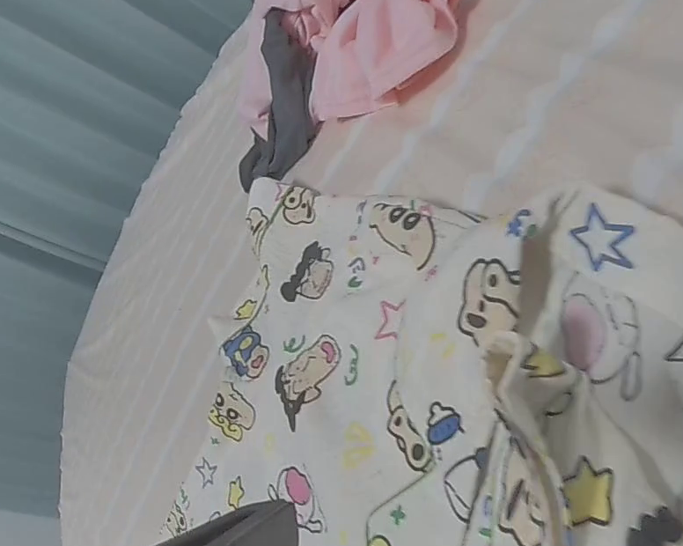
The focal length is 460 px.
Checking: how far is the spot at (225, 49) from the spot at (466, 293) in centimeters? Tell me briefly. It's about 105.2 centimeters.
Guess how far the spot at (269, 452) is from the lens. Give it in centimeters. Tell me briefly. 29.7 centimeters.
Which of these is closer to the viewer: the spot at (190, 192) or the spot at (342, 385)? Tell me briefly. It's the spot at (342, 385).
Of the two, the spot at (417, 425) and the spot at (225, 49), which one is farther back? Tell me briefly. The spot at (225, 49) is further away.
Camera distance of the spot at (466, 293) in centimeters? Tell me briefly. Looks like 18.0 centimeters.
How far does the camera sit from the spot at (670, 61) in centimeters? Tell me briefly. Estimated at 15.2 centimeters.
Compute the norm of the vector from the spot at (190, 192) to the spot at (417, 425). Give it in centimeters. Tell me briefly. Around 62.1 centimeters.
